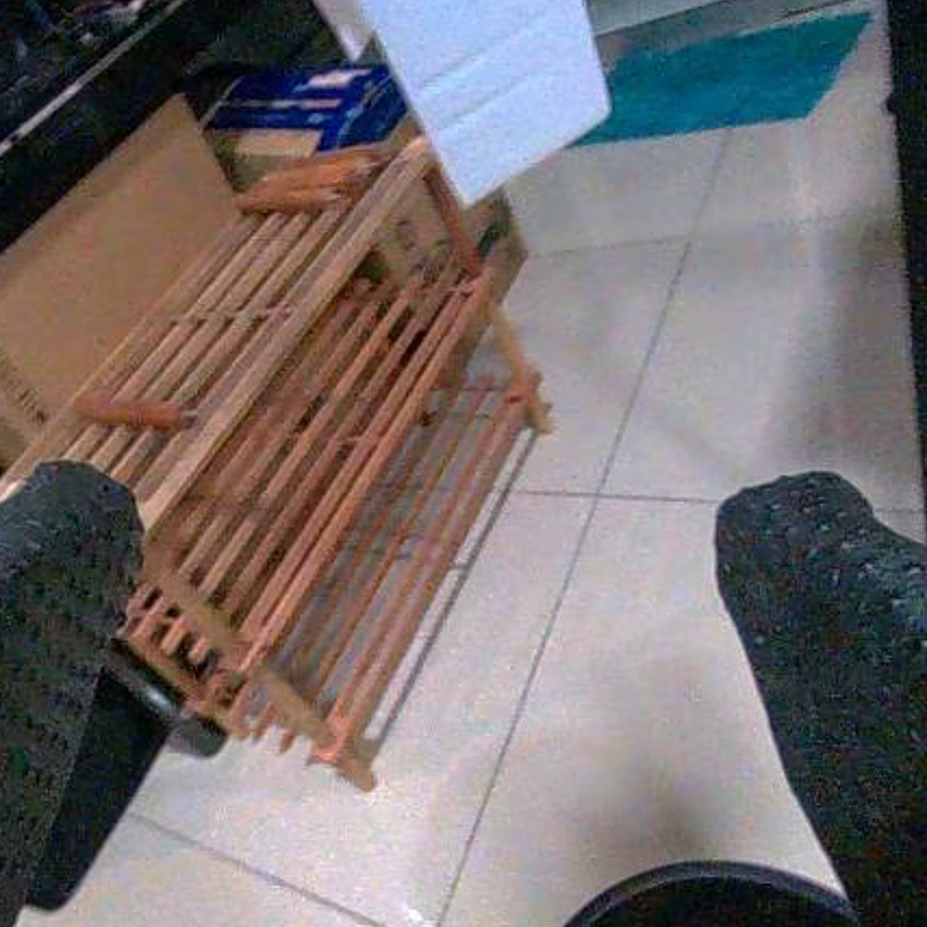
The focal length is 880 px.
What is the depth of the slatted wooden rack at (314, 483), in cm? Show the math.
True span ~ 59.8 cm
Edges: (154, 668), (488, 284)
Span in the image = sqrt((488 - 154)**2 + (668 - 284)**2) = 509 px
Depth = focal length * true span / span in the image = 880 * 59.8 / 509 = 103.4 cm
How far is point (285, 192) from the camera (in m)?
1.028
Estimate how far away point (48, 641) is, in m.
0.078
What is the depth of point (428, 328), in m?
1.088
